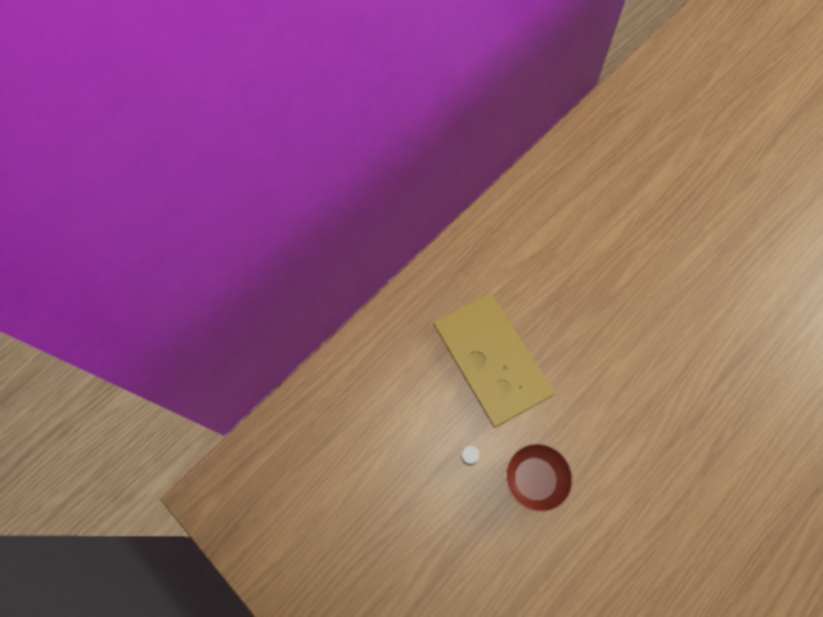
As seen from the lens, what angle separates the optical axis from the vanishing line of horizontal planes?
Roughly 68 degrees.
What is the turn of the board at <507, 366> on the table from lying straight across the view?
Roughly 62 degrees.
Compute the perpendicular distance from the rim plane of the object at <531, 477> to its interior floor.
Roughly 0.027 meters.
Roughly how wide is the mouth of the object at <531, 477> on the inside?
Roughly 0.079 meters.
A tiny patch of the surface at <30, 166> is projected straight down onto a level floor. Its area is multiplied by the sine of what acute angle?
Roughly 0 degrees.
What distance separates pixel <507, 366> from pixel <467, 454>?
Roughly 0.131 meters.
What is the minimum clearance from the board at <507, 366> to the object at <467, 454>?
Roughly 0.038 meters.
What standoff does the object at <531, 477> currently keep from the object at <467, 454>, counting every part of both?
Roughly 0.035 meters.
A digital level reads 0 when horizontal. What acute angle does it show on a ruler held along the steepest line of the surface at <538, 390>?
Roughly 0 degrees.
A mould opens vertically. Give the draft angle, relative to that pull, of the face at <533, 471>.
Roughly 90 degrees.
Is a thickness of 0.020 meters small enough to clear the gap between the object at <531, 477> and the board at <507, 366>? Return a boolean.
True
